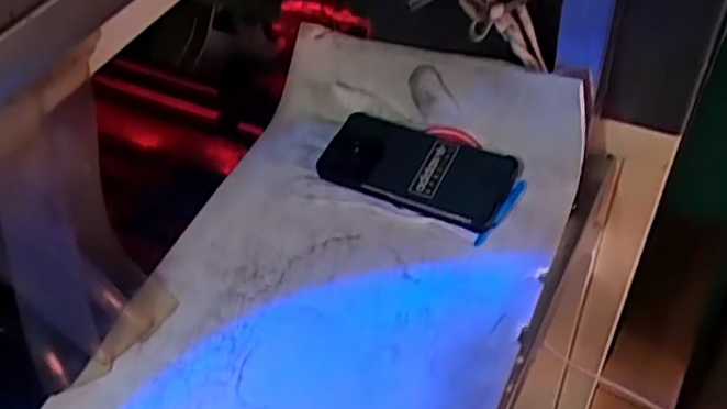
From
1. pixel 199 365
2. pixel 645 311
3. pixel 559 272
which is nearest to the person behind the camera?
pixel 199 365

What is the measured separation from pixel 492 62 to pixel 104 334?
1.301 feet

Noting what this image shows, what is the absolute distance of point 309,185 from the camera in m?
0.66

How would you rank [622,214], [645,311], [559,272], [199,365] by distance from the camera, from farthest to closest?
[645,311], [622,214], [559,272], [199,365]

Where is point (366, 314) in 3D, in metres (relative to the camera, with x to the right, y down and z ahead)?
(0.002, 0.086, 0.570)

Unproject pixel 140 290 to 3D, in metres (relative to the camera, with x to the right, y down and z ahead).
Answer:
(-0.180, 0.069, 0.590)

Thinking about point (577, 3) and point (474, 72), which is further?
point (474, 72)

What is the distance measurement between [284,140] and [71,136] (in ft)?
0.79

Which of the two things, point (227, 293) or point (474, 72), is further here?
point (474, 72)

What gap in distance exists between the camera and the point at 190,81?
2.670ft

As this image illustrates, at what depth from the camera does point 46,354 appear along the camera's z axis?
1.723ft

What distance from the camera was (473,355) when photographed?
53.8cm

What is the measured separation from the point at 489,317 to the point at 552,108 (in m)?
0.19

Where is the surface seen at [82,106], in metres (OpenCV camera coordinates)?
(-0.188, -0.066, 0.490)

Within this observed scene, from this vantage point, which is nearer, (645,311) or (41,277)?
(41,277)

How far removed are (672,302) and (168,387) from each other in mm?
837

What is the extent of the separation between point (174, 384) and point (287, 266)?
0.432ft

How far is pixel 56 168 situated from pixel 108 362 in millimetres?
156

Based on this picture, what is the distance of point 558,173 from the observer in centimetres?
64.1

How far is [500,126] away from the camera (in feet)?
2.13

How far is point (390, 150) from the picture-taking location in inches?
26.40

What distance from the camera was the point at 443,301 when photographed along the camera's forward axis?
1.865ft

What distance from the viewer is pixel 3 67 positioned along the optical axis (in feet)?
1.38
